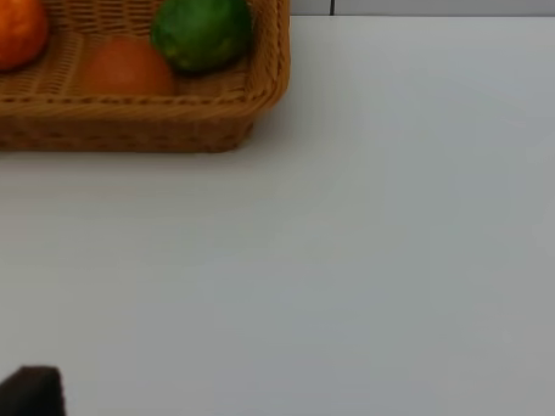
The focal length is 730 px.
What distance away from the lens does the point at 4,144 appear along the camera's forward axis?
22.12 inches

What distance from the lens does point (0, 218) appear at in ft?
1.734

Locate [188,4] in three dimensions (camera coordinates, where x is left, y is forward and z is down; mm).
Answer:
(72, 594, -164)

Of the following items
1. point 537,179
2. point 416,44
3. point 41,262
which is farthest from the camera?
point 416,44

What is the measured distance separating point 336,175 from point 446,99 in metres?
0.140

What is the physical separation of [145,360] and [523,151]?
1.100 feet

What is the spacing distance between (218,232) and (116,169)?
106mm

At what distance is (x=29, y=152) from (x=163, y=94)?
0.371 ft

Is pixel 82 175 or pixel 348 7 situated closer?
pixel 82 175

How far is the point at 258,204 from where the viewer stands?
538mm

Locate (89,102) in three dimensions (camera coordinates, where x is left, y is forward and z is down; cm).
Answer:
(12.9, 50.8, -7.2)

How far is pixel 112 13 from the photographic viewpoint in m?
0.666

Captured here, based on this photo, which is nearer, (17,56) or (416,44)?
(17,56)

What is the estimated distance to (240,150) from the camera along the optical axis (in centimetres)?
58.1

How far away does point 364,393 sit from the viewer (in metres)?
0.426

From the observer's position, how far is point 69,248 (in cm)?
50.8

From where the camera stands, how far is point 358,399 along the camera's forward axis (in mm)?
423

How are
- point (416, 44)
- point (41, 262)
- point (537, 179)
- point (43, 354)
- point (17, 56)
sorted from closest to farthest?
point (43, 354) → point (41, 262) → point (537, 179) → point (17, 56) → point (416, 44)

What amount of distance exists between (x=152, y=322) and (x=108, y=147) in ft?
0.540

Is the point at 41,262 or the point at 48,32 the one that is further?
the point at 48,32

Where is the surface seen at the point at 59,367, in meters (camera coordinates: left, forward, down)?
(0.130, 0.440, 0.095)

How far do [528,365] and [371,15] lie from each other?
0.407 meters

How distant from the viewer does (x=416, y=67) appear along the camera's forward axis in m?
0.664
